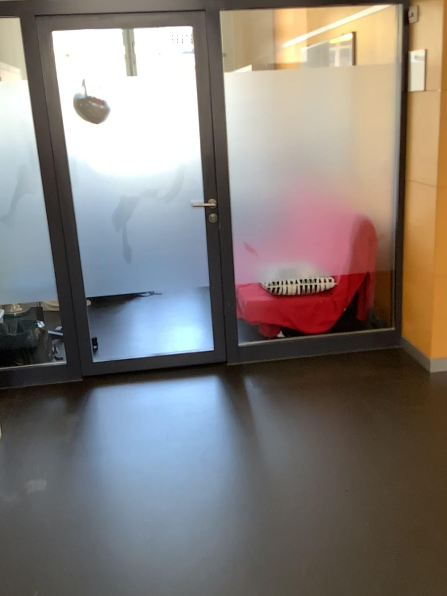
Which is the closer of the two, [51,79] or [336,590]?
[336,590]

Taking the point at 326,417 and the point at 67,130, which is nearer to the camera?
the point at 326,417

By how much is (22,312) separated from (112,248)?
0.64 metres

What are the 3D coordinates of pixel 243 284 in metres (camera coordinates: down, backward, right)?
(-0.09, -4.19, 0.12)

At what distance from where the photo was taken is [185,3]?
361 centimetres

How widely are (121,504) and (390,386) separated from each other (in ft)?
5.67

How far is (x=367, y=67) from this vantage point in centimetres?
397

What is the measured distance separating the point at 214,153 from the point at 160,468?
1.82 meters

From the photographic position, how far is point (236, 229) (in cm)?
405

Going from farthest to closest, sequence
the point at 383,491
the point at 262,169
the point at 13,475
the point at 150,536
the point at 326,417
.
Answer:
the point at 262,169
the point at 326,417
the point at 13,475
the point at 383,491
the point at 150,536

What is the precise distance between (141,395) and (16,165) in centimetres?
146

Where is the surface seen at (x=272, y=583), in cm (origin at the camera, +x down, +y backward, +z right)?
(97, -229, 16)

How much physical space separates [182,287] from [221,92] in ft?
3.80

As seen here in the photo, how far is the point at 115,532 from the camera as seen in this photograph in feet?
8.62

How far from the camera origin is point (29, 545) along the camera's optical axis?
2.58 metres

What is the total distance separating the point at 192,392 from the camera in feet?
12.6

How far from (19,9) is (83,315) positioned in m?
1.72

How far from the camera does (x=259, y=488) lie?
2.86m

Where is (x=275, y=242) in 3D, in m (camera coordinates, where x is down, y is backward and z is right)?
(-0.34, -4.11, 0.31)

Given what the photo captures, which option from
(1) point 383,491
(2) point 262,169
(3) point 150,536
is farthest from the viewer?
(2) point 262,169

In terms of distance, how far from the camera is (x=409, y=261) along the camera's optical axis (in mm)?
4099

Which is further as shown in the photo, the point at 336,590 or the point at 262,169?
the point at 262,169

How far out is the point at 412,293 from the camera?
161 inches
